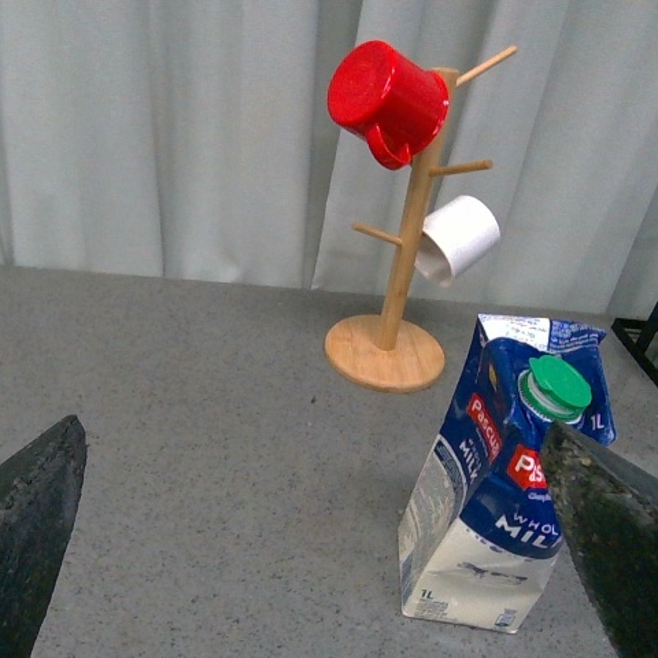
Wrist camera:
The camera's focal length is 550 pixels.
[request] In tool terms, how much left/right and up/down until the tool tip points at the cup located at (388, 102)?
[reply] Right by 85 mm, then up by 17 mm
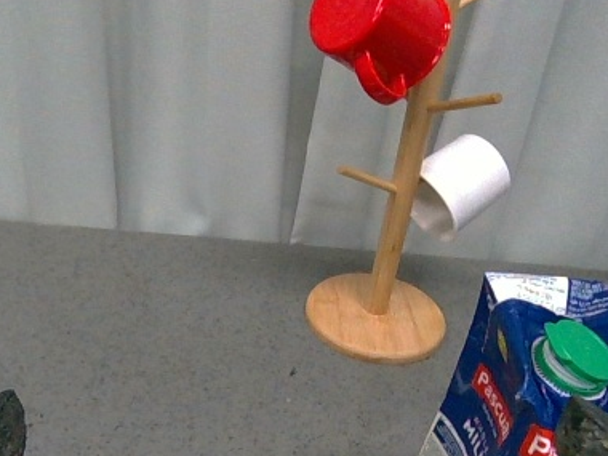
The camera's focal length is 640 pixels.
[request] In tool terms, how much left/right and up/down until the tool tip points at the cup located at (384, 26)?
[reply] Right by 90 mm, then up by 16 mm
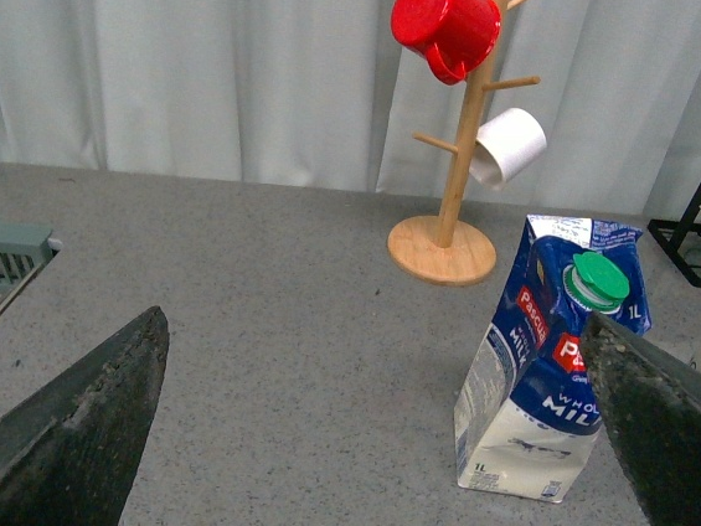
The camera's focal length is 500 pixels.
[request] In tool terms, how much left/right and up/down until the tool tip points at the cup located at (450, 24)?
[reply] Right by 93 mm, then up by 15 mm
